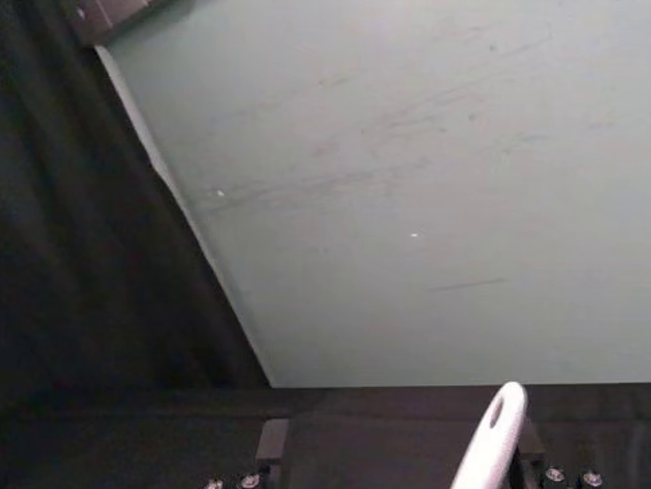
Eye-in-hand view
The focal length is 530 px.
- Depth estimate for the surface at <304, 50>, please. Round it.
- About 74 cm.
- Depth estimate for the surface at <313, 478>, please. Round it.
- About 42 cm.
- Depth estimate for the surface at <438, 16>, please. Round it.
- About 63 cm.
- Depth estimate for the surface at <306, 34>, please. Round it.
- About 73 cm.
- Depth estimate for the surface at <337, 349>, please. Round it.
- About 96 cm.
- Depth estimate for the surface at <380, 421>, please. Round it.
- About 45 cm.
